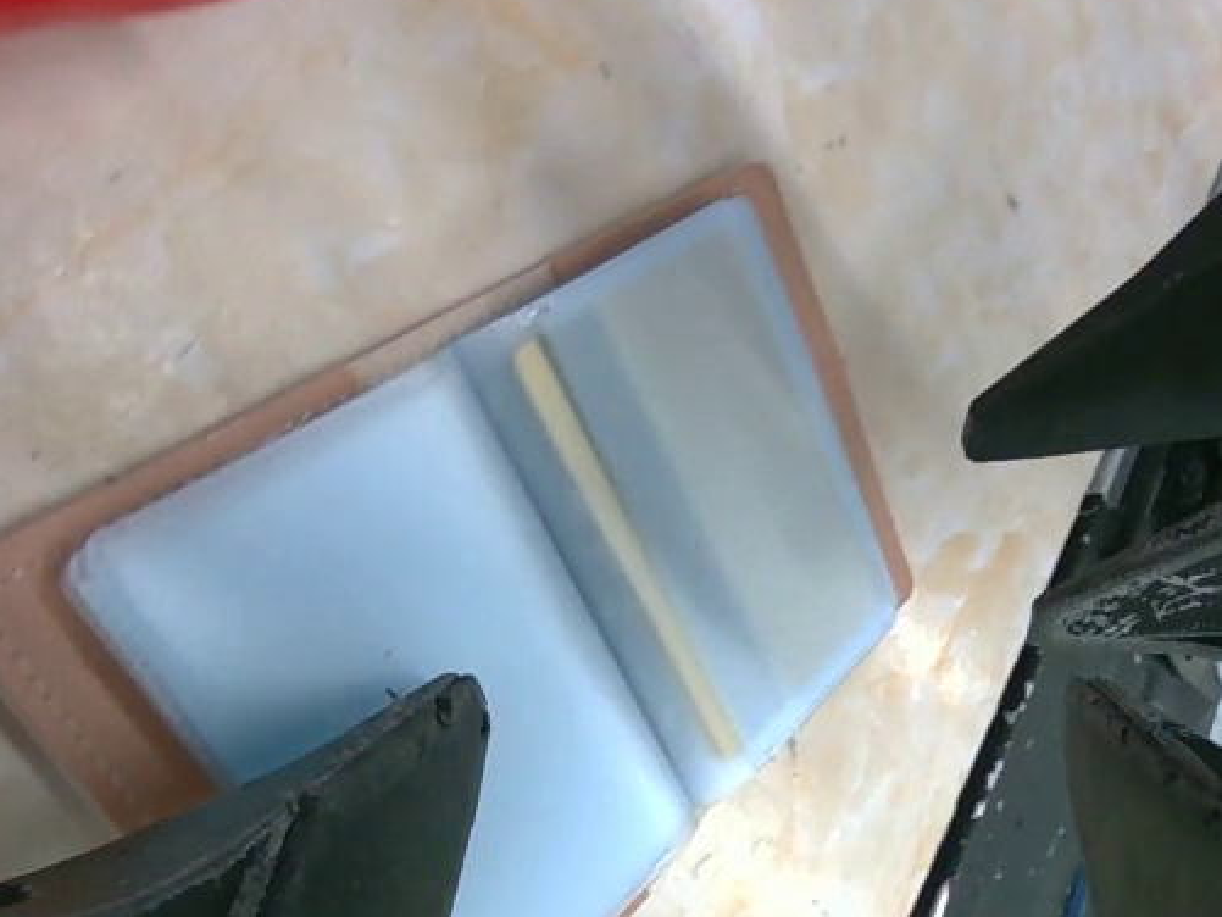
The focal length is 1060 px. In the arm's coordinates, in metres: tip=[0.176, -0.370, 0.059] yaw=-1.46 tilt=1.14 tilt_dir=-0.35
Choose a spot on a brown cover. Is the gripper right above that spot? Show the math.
Brown cover: at (10, 618)
Spot straight below the gripper: (601, 695)
Gap right in the image ≈ -0.083 m
Gap up in the image ≈ 0.011 m
Image right, in the arm's axes = (cos(yaw), sin(yaw)) = (cos(-1.46), sin(-1.46)) = (0.111, -0.994)
Image up, in the arm's axes = (-sin(yaw), cos(yaw)) = (0.994, 0.111)
Move = gap right · image right + gap up · image up = -0.083 · (0.111, -0.994) + 0.011 · (0.994, 0.111) = (0.002, 0.084) m
Goal = tip + move = (0.176, -0.370) + (0.002, 0.084) = (0.178, -0.286) m
Length of the move = √(0.002² + 0.084²) = 0.084 m
Lined up (within 0.02 m)? 0.084 ≥ 0.02, so no
